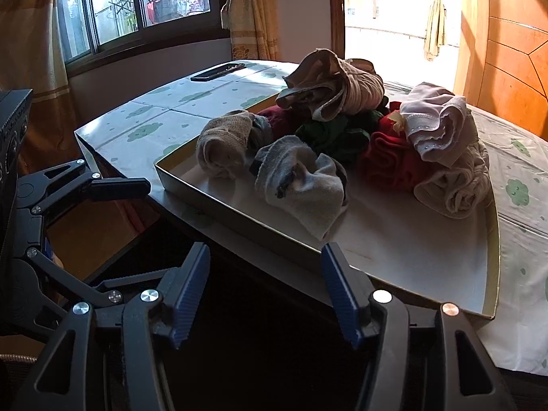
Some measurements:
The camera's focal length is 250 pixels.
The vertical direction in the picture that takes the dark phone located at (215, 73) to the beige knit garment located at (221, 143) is down.
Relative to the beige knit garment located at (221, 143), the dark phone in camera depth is farther.
